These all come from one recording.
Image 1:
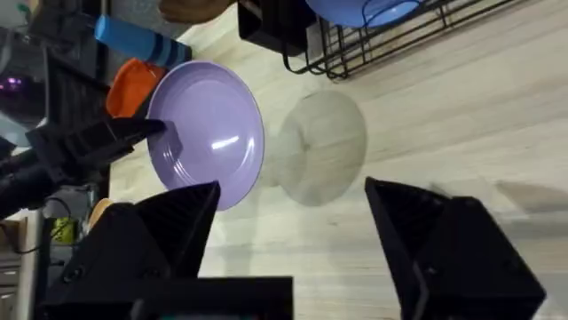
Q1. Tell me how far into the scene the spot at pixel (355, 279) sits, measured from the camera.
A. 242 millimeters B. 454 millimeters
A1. B

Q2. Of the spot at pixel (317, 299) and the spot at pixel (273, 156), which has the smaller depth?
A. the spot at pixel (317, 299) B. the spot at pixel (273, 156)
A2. A

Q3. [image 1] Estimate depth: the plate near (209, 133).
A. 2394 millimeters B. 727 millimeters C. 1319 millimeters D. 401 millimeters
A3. D

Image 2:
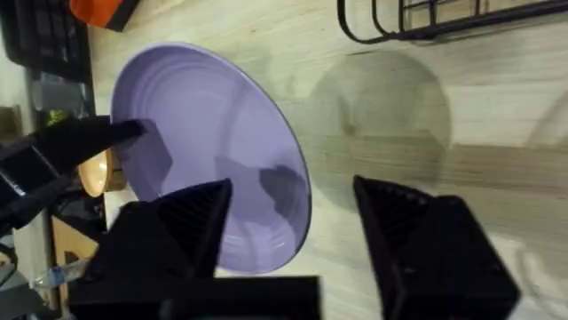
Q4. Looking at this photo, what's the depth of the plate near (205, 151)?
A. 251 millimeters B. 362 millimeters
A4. A

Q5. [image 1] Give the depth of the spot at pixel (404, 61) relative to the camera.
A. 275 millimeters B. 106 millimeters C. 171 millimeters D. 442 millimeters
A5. D

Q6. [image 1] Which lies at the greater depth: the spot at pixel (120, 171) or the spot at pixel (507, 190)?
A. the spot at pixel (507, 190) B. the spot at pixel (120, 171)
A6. B

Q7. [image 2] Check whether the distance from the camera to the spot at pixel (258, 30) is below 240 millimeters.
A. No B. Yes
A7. A

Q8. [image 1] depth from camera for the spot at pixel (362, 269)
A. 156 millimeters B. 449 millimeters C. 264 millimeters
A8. B

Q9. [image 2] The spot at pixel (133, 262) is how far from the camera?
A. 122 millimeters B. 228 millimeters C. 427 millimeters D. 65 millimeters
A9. A

